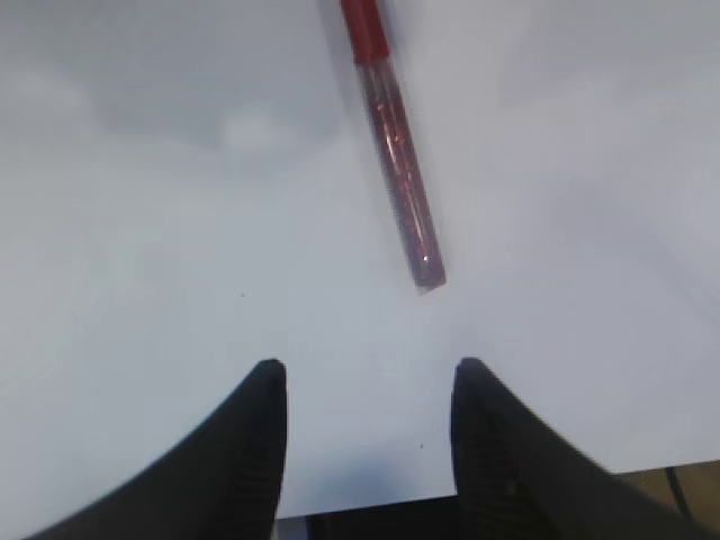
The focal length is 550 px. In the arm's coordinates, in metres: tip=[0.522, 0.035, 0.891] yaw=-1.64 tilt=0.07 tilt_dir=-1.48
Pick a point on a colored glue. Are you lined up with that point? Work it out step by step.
Colored glue: pixel (394, 158)
Going straight down, the gripper lands at: (346, 224)
Error right in the image: about 0.019 m
Error up in the image: about 0.030 m
Image right, in the arm's axes = (cos(yaw), sin(yaw)) = (cos(-1.64), sin(-1.64)) = (-0.069, -0.998)
Image up, in the arm's axes = (-sin(yaw), cos(yaw)) = (0.998, -0.069)
Move = error right * image right + error up * image up = 0.019 * (-0.069, -0.998) + 0.030 * (0.998, -0.069) = (0.029, -0.021) m
New position = tip + move = (0.522, 0.035) + (0.029, -0.021) = (0.551, 0.014) m
Length of the move = sqrt(0.029^2 + (-0.021)^2) = 0.036 m
Lined up (within 0.02 m)? 0.036 >= 0.02, so no
